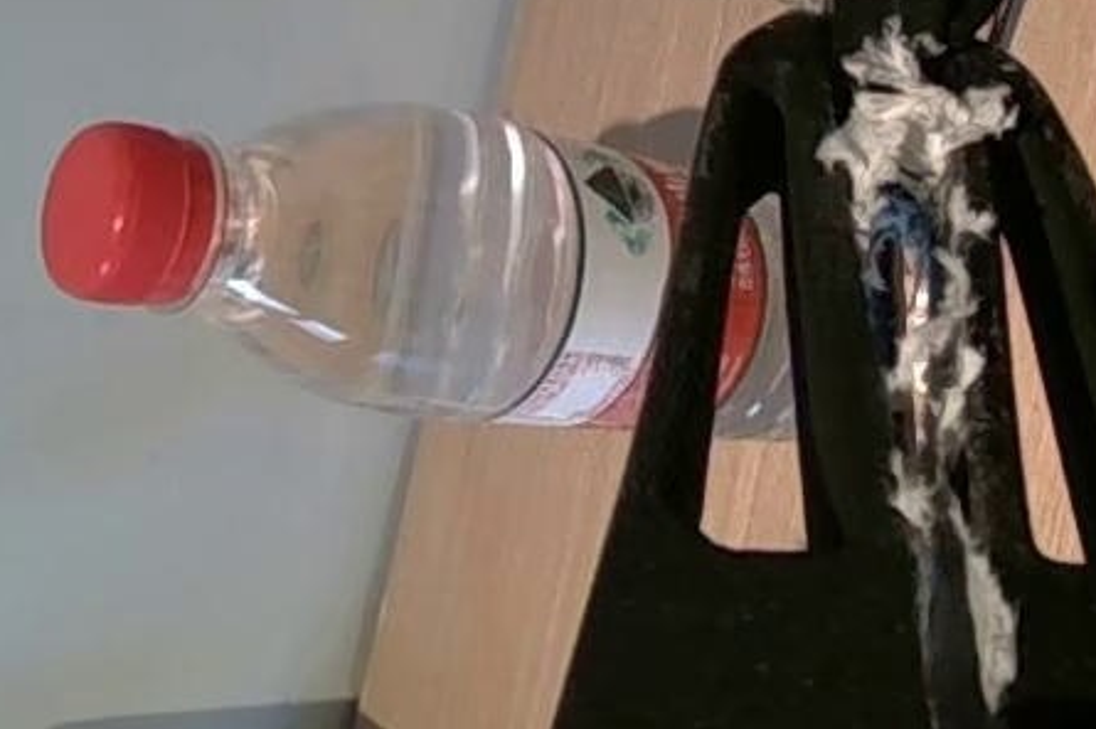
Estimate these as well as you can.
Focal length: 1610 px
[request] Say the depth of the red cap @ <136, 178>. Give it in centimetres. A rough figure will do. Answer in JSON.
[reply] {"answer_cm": 28}
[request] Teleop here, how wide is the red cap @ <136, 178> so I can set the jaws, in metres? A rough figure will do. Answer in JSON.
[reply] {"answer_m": 0.03}
